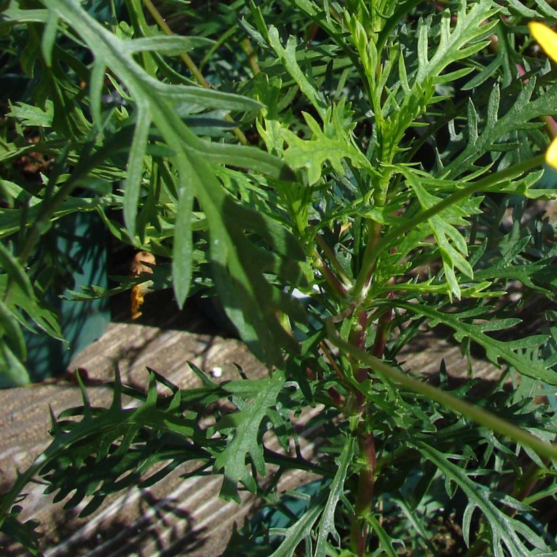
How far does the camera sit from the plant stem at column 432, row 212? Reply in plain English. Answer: 0.391 m.
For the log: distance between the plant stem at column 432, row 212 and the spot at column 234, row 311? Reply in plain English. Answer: Somewhere around 0.083 m.
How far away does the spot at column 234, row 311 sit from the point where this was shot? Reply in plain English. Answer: It's roughly 0.394 m from the lens.
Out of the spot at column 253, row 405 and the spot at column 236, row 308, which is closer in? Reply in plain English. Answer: the spot at column 236, row 308
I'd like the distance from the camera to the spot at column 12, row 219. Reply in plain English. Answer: Roughly 0.480 m from the viewpoint.
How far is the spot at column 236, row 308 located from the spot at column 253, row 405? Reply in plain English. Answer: I get 0.167 m.
